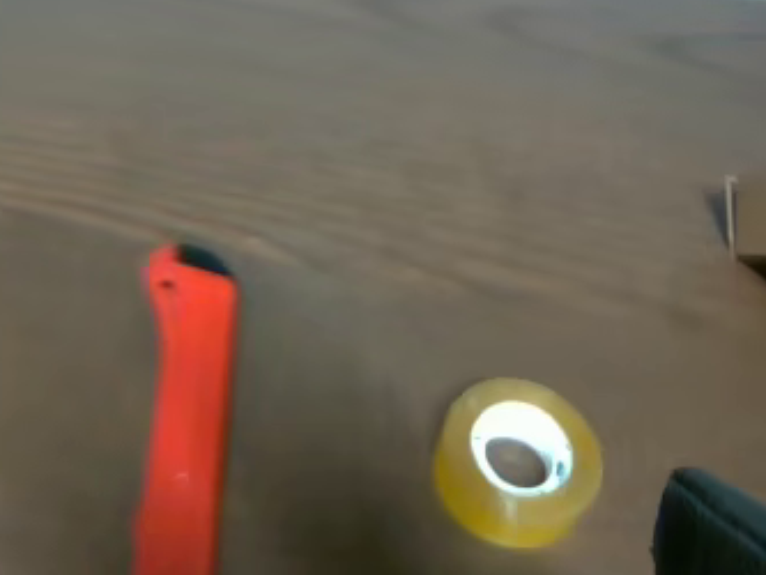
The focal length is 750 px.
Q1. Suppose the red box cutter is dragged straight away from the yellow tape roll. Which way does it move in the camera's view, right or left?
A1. left

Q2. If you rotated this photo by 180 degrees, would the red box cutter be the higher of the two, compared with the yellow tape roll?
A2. no

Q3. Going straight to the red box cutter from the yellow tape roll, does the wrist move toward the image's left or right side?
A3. left

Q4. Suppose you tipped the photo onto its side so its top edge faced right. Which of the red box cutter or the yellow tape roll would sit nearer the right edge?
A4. the red box cutter

